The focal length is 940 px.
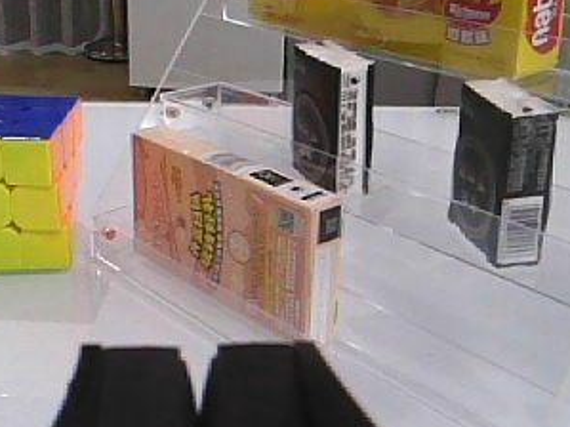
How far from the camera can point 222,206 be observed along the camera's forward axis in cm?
51.8

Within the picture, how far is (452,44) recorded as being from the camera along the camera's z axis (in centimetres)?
49.4

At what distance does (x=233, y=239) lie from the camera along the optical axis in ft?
1.70

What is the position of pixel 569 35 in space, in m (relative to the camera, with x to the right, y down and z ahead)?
(0.143, -0.091, 0.494)

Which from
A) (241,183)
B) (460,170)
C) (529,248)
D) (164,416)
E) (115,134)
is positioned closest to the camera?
(164,416)

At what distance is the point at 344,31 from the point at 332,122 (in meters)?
0.07

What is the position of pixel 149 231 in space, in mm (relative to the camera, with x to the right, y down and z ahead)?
(-83, 11, 576)

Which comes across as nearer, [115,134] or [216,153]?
[216,153]

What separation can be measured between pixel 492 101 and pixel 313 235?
109 millimetres

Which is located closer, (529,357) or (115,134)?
(529,357)

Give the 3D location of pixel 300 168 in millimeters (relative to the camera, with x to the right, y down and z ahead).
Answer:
(8, -25, 520)

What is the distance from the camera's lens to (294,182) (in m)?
0.50

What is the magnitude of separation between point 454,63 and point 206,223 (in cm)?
16.0

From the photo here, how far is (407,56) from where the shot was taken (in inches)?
20.33

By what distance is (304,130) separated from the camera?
0.52 m

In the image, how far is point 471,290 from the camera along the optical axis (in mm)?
508

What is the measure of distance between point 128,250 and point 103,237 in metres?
0.02

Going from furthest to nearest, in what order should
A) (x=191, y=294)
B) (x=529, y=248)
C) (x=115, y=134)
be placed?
(x=115, y=134), (x=191, y=294), (x=529, y=248)

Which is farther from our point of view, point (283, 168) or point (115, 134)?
point (115, 134)

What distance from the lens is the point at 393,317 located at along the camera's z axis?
0.55m

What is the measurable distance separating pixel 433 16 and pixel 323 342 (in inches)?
7.11

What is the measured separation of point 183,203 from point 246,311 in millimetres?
73

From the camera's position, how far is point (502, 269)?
45.3 cm
